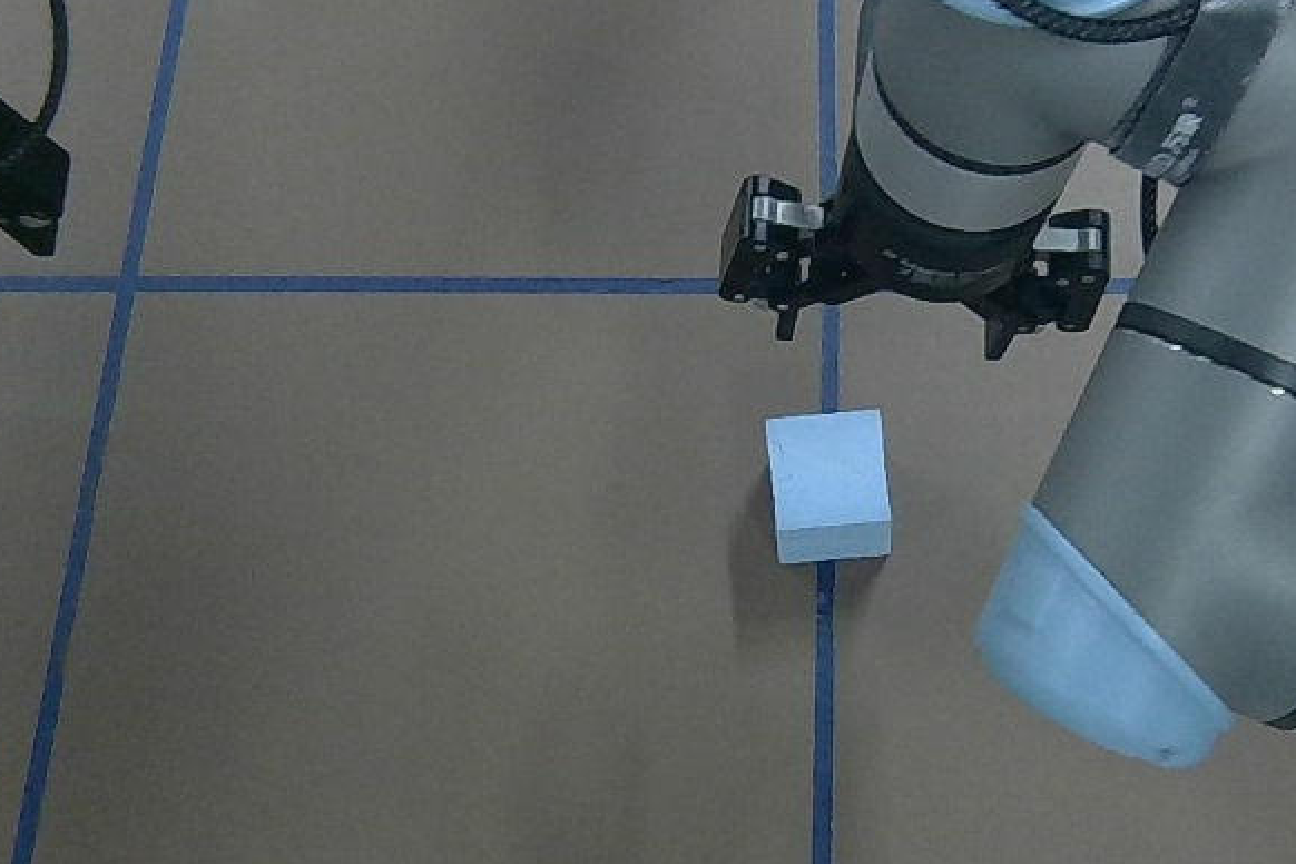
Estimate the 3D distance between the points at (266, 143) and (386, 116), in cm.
7.2
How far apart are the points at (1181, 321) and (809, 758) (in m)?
0.449
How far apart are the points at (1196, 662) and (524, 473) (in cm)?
52.9
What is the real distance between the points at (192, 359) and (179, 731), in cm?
21.4
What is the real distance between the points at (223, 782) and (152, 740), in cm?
4.5
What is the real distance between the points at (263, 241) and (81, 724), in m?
0.287
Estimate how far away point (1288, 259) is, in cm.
39.6
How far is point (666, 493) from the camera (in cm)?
85.2
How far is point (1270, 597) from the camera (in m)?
0.405
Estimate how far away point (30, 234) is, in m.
0.637
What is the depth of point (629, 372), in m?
0.878
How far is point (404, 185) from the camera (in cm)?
92.3
